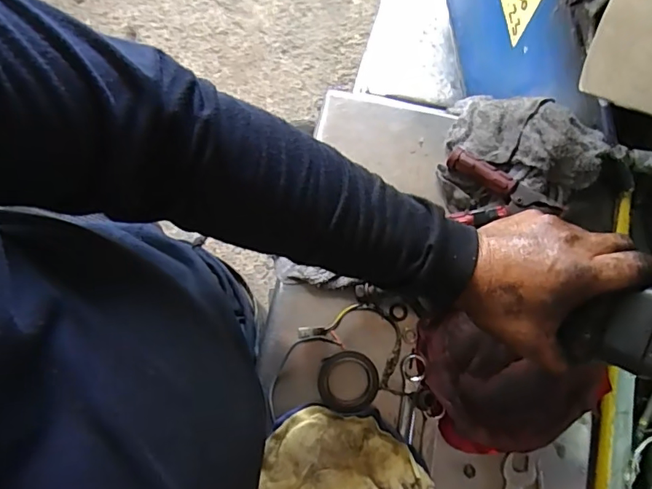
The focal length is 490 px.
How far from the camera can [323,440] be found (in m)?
0.442

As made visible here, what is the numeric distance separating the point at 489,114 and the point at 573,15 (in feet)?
0.562

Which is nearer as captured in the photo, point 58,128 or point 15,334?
point 15,334

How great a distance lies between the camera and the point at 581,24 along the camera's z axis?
1.719 feet

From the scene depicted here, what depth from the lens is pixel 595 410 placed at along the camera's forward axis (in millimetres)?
442

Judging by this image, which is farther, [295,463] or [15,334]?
[295,463]

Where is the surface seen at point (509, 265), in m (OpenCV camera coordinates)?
(0.134, 0.015, 0.347)

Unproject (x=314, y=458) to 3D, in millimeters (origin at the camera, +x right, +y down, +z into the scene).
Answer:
(-8, 188, 440)

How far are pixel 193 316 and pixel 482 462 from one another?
0.293m

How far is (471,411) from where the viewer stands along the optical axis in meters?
0.445

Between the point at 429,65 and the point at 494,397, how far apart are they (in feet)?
2.541

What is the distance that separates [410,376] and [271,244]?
0.659 ft

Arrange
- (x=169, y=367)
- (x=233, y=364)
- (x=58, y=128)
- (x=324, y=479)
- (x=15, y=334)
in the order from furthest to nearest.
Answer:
(x=324, y=479) → (x=233, y=364) → (x=169, y=367) → (x=58, y=128) → (x=15, y=334)

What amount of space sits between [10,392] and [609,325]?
1.140 feet

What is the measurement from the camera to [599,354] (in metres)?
0.338

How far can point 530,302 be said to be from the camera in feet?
1.114

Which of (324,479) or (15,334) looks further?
(324,479)

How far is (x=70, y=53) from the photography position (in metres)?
0.240

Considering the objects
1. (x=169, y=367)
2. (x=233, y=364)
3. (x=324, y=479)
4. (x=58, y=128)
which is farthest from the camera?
(x=324, y=479)

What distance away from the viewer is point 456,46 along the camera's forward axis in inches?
40.23

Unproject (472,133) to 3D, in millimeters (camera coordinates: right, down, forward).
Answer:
(153, -115, 491)

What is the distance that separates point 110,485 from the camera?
0.227 meters

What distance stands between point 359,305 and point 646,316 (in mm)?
235
